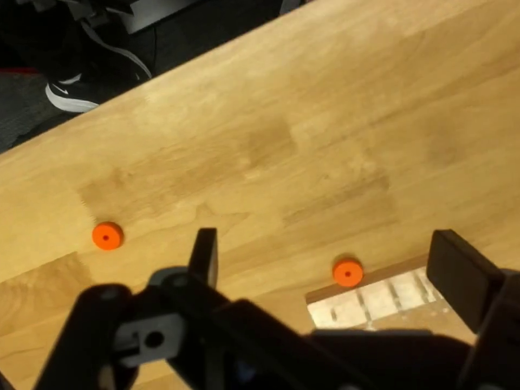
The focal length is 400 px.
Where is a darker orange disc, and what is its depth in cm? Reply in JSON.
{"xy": [108, 234], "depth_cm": 49.8}
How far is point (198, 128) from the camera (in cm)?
45.3
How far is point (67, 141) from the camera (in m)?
0.47
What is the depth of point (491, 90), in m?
0.42
